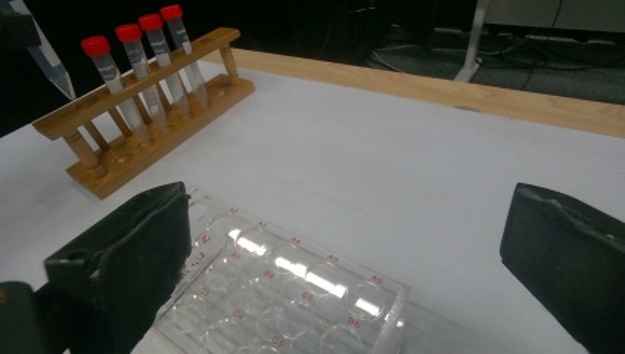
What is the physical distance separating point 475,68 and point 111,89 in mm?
1691

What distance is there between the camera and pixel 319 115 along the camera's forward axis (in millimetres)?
392

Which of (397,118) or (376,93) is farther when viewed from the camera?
(376,93)

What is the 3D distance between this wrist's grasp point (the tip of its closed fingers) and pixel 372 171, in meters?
0.20

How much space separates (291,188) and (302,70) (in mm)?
293

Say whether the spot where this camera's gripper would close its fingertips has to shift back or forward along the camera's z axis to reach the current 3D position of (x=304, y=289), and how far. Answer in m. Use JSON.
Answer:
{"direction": "forward", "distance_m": 0.044}

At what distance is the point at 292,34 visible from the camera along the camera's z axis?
5.166 ft

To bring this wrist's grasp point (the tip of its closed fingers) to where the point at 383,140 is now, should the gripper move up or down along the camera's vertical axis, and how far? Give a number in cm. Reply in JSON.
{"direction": "up", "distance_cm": 4.5}

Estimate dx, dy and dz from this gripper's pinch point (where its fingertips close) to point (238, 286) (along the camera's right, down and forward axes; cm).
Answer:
(-4.7, 5.0, 5.1)

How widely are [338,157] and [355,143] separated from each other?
0.091 ft

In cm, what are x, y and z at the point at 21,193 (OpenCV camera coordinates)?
(-32.4, 1.9, 35.5)

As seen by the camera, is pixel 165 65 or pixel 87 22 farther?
pixel 87 22

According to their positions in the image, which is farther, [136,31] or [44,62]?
[136,31]

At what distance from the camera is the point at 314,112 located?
39.6 cm

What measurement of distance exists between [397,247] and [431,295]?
4.3 centimetres

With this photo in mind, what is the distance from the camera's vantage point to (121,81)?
320mm

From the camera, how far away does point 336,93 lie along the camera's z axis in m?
0.42

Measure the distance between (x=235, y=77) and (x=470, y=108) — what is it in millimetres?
312

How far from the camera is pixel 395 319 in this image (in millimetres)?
141

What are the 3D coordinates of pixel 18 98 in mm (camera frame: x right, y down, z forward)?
(-749, -200, 812)

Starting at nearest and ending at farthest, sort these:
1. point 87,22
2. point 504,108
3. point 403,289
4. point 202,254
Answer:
point 403,289 → point 202,254 → point 504,108 → point 87,22

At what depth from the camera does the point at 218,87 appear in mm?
447

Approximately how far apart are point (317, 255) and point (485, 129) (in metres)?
0.26

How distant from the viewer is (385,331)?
5.41 inches

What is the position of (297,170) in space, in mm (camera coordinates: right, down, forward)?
(-15, -6, 325)

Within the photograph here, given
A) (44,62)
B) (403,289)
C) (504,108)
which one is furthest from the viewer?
(504,108)

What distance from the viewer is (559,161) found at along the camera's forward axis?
0.29 metres
